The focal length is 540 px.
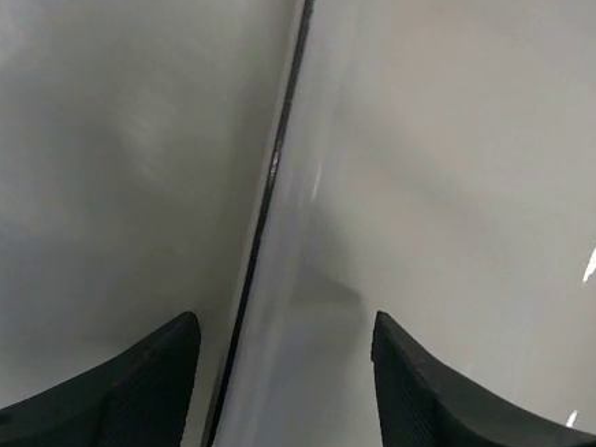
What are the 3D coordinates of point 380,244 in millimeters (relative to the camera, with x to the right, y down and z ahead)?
(26, 7, 168)

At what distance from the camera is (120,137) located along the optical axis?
0.133 metres

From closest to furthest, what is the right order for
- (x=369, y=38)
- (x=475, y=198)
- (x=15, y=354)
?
1. (x=15, y=354)
2. (x=369, y=38)
3. (x=475, y=198)

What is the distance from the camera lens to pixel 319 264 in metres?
0.161

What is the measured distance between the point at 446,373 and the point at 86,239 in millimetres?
91

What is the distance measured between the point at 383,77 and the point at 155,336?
96 mm

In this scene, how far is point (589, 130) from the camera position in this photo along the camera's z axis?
19.3 centimetres

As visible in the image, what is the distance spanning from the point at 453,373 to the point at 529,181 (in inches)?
4.44

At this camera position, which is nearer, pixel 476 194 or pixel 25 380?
pixel 25 380

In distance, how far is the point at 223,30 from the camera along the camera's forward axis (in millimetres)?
138

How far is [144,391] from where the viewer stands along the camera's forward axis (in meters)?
0.100

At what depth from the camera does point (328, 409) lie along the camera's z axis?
174mm

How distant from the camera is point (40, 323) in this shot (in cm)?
13.4

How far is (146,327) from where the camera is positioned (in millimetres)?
144

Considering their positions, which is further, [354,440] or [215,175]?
[354,440]

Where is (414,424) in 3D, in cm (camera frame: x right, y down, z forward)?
(2.0, 3.5, 9.1)

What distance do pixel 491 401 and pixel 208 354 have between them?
0.089 metres

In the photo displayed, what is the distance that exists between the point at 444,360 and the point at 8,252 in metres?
0.143

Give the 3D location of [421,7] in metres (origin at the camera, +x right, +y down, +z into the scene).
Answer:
(0.035, -0.062, 0.158)

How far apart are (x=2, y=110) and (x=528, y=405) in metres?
0.209

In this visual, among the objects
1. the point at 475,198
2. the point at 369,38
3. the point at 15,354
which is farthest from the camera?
the point at 475,198

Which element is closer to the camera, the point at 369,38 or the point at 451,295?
the point at 369,38

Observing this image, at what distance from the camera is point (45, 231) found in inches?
5.13
